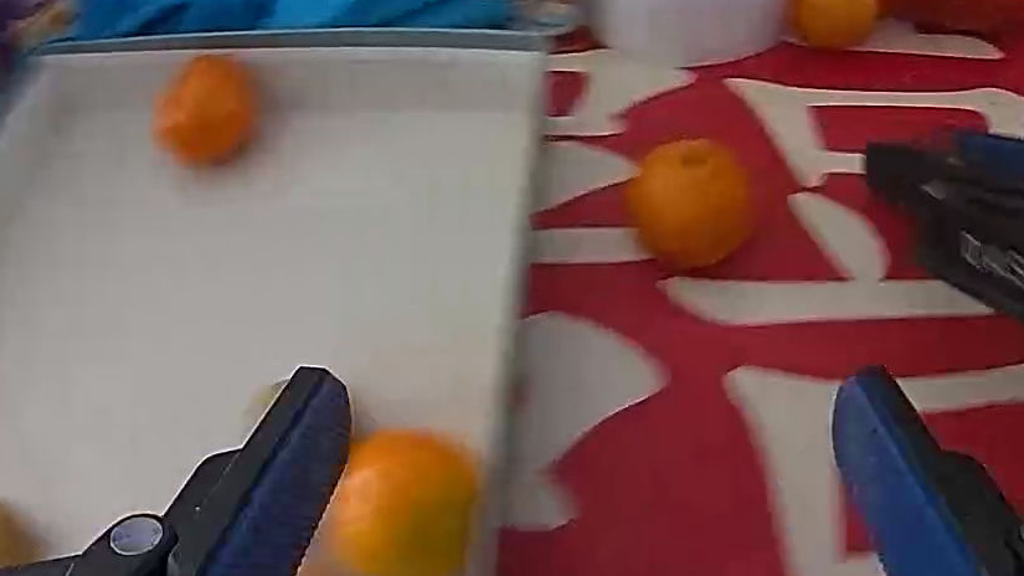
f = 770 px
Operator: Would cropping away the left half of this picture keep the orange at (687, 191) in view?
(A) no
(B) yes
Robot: (B) yes
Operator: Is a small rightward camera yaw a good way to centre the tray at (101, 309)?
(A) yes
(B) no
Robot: (B) no
